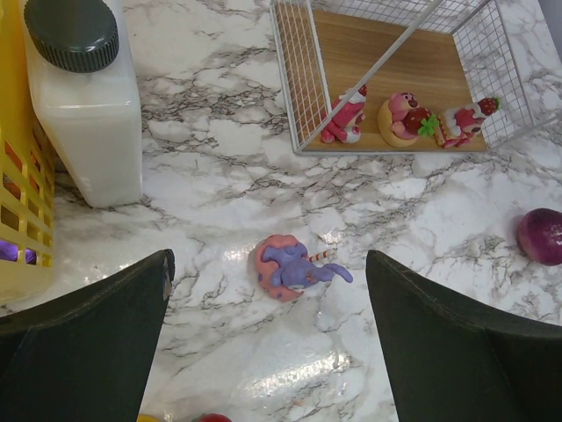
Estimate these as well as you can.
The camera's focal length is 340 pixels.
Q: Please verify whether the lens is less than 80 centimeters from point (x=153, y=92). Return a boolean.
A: True
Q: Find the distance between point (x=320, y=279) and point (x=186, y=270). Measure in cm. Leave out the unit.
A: 12.3
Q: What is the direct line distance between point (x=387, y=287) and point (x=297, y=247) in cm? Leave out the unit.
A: 21.0
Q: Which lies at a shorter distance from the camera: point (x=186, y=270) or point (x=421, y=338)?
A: point (x=421, y=338)
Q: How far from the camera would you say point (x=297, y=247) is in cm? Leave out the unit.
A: 32.8
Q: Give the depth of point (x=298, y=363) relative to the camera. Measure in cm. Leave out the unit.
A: 32.8
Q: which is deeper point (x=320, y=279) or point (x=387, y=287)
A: point (x=320, y=279)
